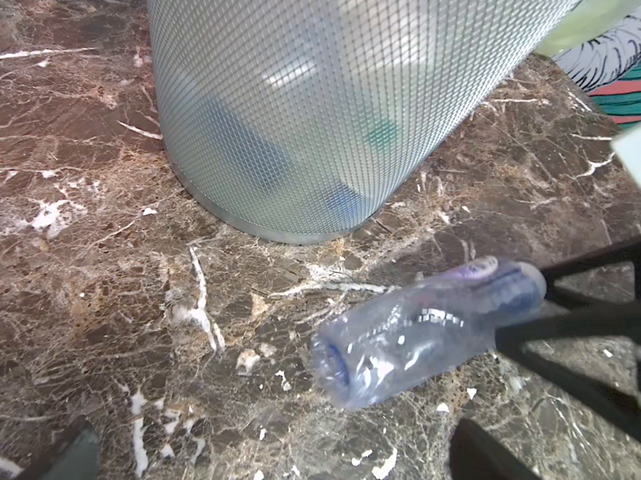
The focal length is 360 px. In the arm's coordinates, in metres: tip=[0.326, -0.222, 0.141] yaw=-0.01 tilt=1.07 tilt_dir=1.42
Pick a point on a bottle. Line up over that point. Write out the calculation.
Bottle: pixel (424, 335)
Spot straight below the gripper: (210, 468)
Error right in the image: about 0.112 m
Error up in the image: about 0.059 m
Image right, in the arm's axes = (cos(yaw), sin(yaw)) = (cos(-0.01), sin(-0.01)) = (1.000, -0.010)
Image up, in the arm's axes = (-sin(yaw), cos(yaw)) = (0.010, 1.000)
Move = error right * image right + error up * image up = 0.112 * (1.000, -0.010) + 0.059 * (0.010, 1.000) = (0.113, 0.058) m
Target = tip + move = (0.326, -0.222) + (0.113, 0.058) = (0.439, -0.164) m
Length of the move = sqrt(0.113^2 + 0.058^2) = 0.127 m
Lined up before the move (within 0.02 m)? 0.127 >= 0.02, so no
